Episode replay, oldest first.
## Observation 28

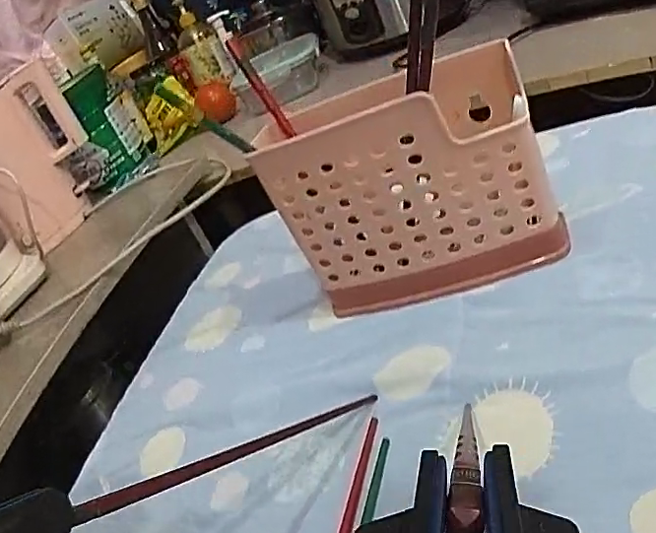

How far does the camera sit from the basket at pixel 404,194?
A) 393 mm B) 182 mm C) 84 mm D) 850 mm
A
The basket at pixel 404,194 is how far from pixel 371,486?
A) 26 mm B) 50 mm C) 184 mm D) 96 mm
C
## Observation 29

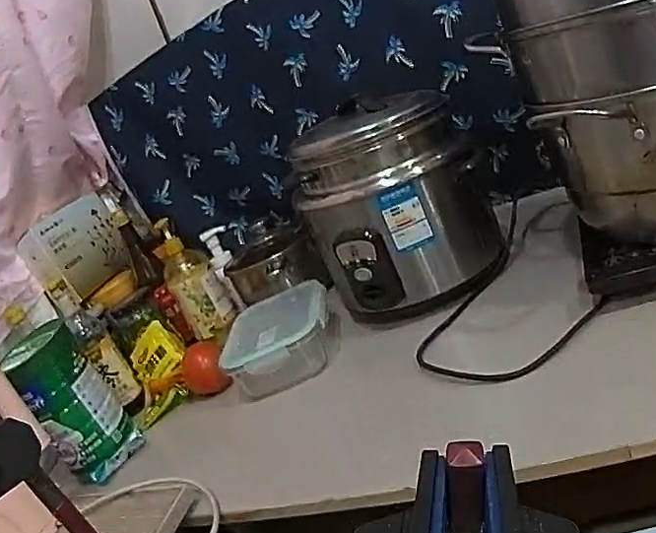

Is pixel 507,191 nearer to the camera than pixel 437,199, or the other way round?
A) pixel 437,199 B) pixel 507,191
A
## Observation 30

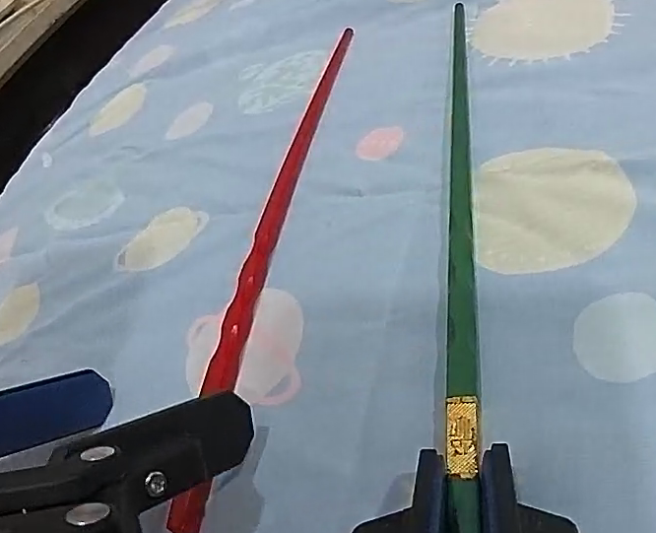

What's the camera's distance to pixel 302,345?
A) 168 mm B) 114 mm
A
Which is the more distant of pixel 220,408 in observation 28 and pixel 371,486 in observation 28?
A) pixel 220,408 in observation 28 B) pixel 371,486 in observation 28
A
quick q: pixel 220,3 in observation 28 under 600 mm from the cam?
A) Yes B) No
B
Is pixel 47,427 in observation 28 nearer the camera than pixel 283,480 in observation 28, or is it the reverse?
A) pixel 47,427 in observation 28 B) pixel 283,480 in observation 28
B
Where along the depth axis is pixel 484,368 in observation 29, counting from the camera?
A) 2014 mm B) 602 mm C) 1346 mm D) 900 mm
B
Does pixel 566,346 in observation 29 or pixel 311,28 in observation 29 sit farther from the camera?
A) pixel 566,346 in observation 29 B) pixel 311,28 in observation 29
B
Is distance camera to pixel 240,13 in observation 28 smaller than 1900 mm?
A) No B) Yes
B
